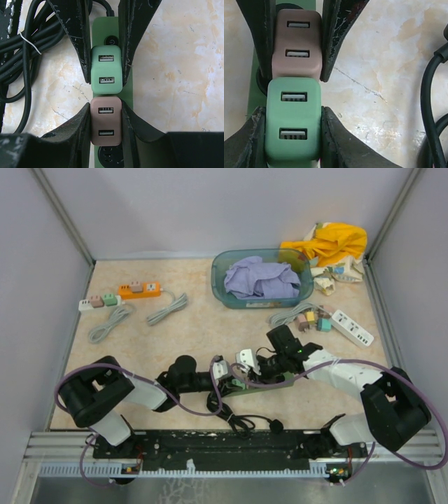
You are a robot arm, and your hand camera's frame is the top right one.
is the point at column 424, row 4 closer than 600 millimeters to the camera Yes.
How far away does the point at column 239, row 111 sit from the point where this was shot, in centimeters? 19.8
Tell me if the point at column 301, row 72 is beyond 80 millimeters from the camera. Yes.
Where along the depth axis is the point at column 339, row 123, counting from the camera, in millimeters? 122
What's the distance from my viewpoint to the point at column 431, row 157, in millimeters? 204
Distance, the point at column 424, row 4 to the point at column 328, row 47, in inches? 6.7
